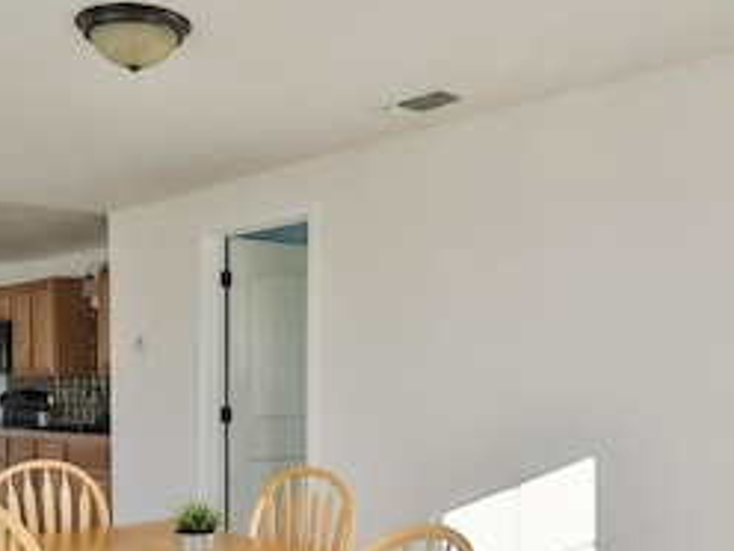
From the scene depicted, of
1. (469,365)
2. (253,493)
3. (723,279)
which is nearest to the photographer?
(723,279)

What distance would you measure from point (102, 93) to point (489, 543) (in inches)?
85.7

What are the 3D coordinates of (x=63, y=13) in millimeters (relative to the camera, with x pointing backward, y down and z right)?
(-2602, -707, -832)

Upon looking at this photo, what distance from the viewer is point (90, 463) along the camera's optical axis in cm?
583

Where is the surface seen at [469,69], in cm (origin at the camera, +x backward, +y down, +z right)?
(-319, -65, 32)

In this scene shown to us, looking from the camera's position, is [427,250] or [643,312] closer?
[643,312]

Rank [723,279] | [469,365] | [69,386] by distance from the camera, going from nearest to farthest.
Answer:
[723,279]
[469,365]
[69,386]

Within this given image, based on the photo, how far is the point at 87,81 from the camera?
10.5ft

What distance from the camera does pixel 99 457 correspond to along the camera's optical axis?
580 centimetres

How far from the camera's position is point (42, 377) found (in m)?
7.06

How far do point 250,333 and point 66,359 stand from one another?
7.92 ft

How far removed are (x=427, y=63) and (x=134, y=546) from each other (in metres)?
1.80

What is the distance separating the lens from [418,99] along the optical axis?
350cm

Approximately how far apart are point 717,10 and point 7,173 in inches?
127

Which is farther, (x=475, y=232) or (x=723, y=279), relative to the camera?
(x=475, y=232)

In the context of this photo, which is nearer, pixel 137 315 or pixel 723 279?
pixel 723 279

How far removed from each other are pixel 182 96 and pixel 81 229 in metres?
3.31

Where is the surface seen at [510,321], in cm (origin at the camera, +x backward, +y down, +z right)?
(-355, 18, 52)

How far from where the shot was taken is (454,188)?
3.79 meters

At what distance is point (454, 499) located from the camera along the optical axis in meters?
3.67

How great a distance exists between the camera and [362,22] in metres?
2.75

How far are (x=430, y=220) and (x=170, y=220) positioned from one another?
1.89 m

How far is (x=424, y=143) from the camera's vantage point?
154 inches
